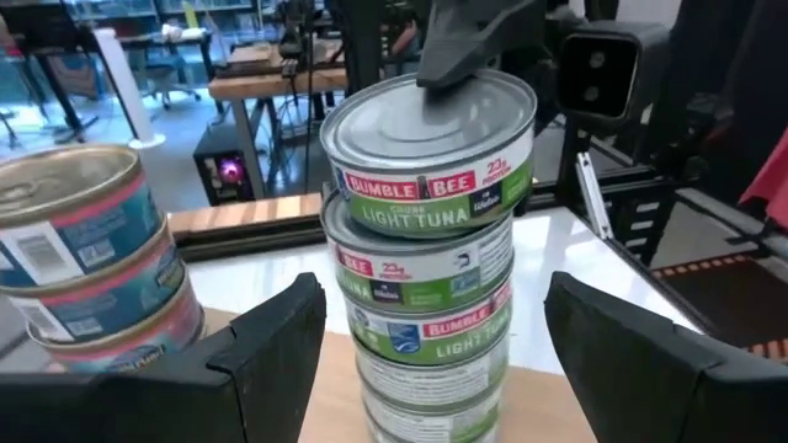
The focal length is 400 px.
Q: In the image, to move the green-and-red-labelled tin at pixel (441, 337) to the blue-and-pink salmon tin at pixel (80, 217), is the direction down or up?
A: Up.
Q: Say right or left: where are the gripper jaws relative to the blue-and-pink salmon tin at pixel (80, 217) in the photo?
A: Right.
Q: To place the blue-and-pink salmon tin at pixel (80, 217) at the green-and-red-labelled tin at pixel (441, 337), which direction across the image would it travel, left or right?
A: Right.
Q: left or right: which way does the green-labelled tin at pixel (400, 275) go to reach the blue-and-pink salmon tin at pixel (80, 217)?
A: Left.
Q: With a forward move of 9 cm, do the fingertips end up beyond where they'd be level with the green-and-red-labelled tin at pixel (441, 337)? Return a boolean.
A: True
